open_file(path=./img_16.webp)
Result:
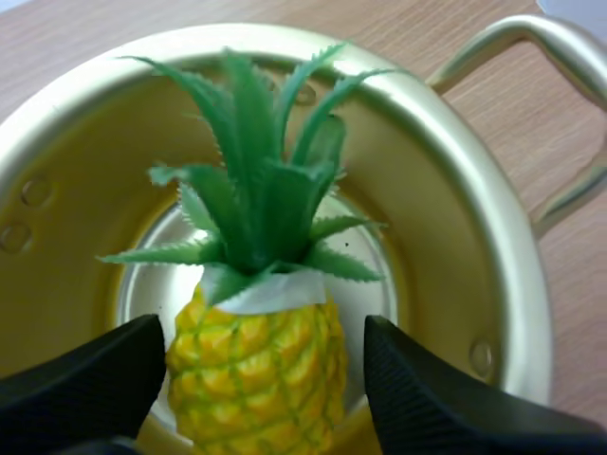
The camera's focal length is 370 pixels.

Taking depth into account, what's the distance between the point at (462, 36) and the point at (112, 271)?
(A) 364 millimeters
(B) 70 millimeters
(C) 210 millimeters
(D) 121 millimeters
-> C
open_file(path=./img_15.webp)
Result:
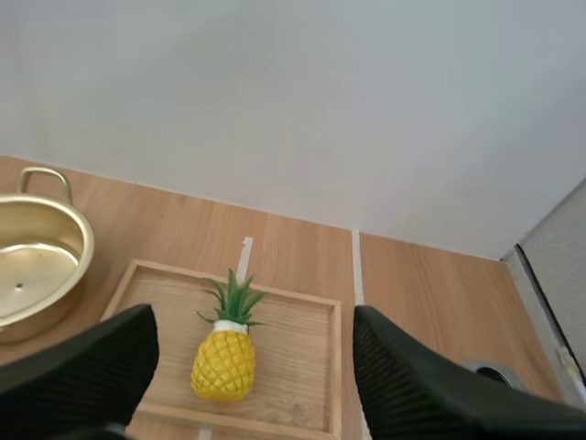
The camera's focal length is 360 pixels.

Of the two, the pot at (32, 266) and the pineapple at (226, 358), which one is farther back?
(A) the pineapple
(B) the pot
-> B
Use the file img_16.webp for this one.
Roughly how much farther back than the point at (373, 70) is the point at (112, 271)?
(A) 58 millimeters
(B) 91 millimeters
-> A
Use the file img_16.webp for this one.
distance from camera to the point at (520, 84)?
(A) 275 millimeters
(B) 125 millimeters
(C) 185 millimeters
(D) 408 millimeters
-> C
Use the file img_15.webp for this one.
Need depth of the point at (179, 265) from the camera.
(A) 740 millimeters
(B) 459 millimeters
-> B
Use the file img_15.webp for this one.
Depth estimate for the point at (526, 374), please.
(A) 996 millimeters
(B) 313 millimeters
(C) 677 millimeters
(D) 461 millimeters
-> D
